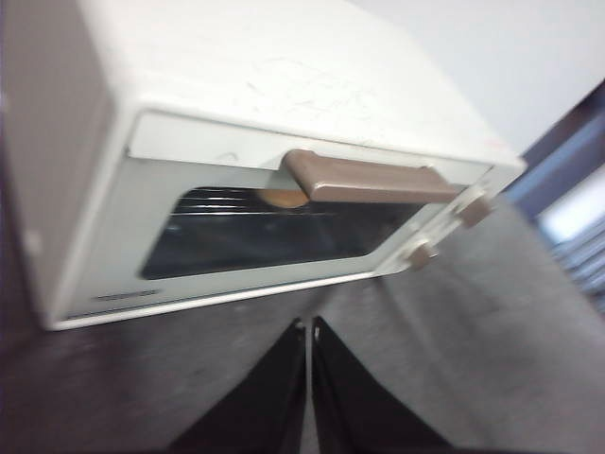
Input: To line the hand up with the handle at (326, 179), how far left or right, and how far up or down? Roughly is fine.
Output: right by 0.01 meters, up by 0.02 meters
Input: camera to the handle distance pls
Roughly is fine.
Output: approximately 0.21 meters
